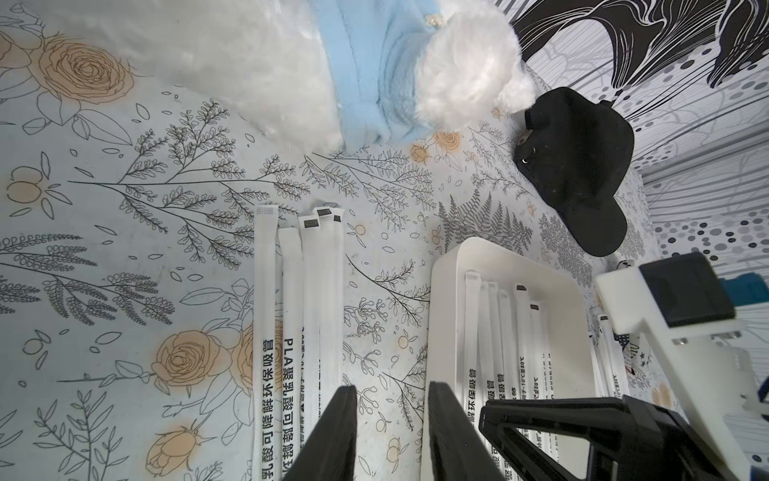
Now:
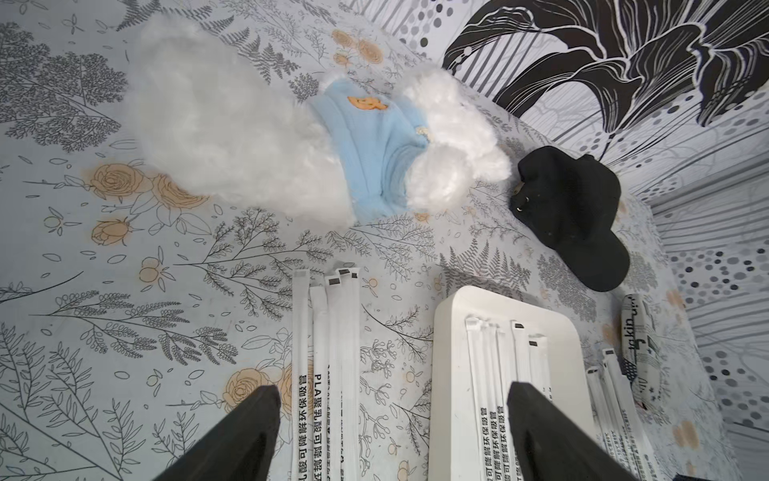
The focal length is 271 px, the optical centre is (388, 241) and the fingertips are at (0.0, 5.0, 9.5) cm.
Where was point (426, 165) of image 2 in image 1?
[449, 44]
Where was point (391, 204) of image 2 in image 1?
[391, 118]
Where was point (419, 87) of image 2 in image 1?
out of view
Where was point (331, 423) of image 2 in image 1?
[306, 399]
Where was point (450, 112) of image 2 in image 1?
[470, 4]
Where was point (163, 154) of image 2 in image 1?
out of view
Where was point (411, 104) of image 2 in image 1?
out of view
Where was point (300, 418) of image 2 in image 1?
[264, 393]
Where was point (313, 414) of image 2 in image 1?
[281, 388]
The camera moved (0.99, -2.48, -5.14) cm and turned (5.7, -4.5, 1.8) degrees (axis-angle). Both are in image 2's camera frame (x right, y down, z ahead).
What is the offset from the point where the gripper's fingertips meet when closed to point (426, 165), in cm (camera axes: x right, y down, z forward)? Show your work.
Match in image 1: (449, 44)
Lens distortion: small
With the camera's turn undone = (449, 44) rotated by (-5.7, 4.5, -1.8) degrees = (462, 77)
Parallax in y = 77 - 165 = -88 px
Pixels from centre = 77 - 241 = -164 px
Depth = (focal length · move down - pixels from centre · move ahead) / parallax = (271 · (-2.48) - (-164) · (-5.14)) / (-88) = (-672.08 - 842.96) / (-88) = -1515.04 / (-88) = 17.2 cm
Right of the camera ≈ 2.4 cm
Down from the camera ≈ -4.6 cm
Offset = (right, down, depth) - fingertips = (2.4, -4.6, 17.2) - (0.0, 5.0, 9.5) = (2.4, -9.6, 7.7) cm
Between the fingers? no
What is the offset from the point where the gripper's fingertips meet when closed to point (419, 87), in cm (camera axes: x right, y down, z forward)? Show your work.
Match in image 1: out of view, so can't triangulate
Depth by eye ≈ 24.7 cm
Right of the camera ≈ 2.8 cm
Down from the camera ≈ -13.2 cm
Offset = (right, down, depth) - fingertips = (2.8, -13.2, 24.7) - (0.0, 5.0, 9.5) = (2.8, -18.2, 15.2) cm
Between the fingers? no
